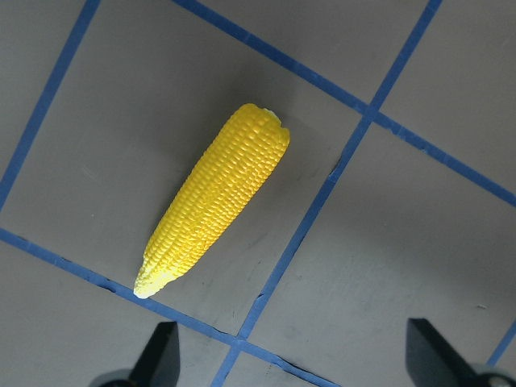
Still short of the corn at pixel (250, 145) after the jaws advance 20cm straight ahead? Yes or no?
No.
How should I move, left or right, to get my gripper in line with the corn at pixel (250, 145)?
Left.
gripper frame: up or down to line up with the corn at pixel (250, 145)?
Up.
